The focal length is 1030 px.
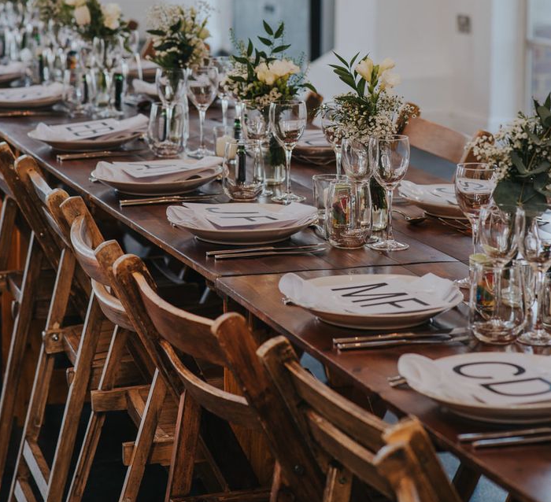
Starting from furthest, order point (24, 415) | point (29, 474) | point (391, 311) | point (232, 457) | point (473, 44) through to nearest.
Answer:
point (473, 44) → point (24, 415) → point (29, 474) → point (232, 457) → point (391, 311)

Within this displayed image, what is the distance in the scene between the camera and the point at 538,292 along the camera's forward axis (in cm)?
178

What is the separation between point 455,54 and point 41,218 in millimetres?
5334

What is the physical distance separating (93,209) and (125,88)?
4.48 ft

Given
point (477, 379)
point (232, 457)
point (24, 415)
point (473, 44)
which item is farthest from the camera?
point (473, 44)

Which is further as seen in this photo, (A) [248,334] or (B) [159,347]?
(B) [159,347]

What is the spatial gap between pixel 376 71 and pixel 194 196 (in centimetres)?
66

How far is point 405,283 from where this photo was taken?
6.36 ft

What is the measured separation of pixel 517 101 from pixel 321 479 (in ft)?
19.7

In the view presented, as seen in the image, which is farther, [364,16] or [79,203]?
[364,16]

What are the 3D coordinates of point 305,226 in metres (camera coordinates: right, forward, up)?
(0.07, 2.33, 0.06)

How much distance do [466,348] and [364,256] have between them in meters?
0.60

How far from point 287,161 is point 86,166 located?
803 mm

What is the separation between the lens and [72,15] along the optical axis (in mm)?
4666

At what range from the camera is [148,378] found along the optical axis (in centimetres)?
243

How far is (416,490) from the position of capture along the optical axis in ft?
3.66

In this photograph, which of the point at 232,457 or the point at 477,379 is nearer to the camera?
the point at 477,379

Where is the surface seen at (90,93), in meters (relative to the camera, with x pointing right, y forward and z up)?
(-0.73, 4.10, 0.63)

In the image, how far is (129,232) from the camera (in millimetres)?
4506

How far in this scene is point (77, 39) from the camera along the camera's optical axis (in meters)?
4.89

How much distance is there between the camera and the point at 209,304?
297cm

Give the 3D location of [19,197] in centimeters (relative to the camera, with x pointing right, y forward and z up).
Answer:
(-73, 295, 15)

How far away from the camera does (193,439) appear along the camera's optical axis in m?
2.02
